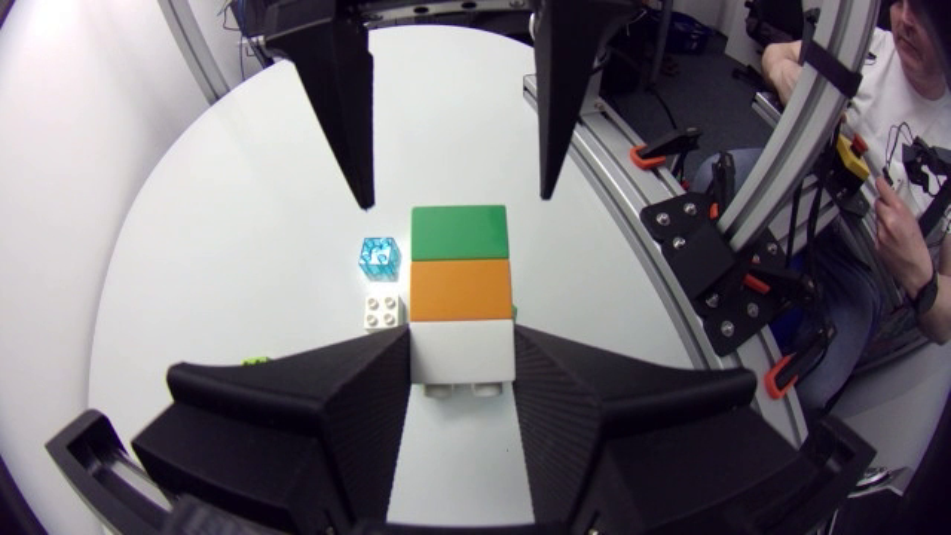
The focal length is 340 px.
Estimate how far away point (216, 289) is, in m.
0.342
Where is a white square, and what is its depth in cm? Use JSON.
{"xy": [461, 349], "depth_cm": 9.6}
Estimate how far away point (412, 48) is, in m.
0.627
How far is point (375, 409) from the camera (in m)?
0.061
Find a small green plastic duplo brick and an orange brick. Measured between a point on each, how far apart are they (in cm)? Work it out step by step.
Small green plastic duplo brick: pixel (461, 232), depth ≈ 10.8 cm
Orange brick: pixel (461, 289), depth ≈ 10.2 cm
Difference in the image plane ≈ 1.7 cm
Depth difference = 10.8 - 10.2 = 0.6 cm
Distance = √(difference in the image plane² + depth difference²) = √(1.7² + 0.6²) = 1.8 cm
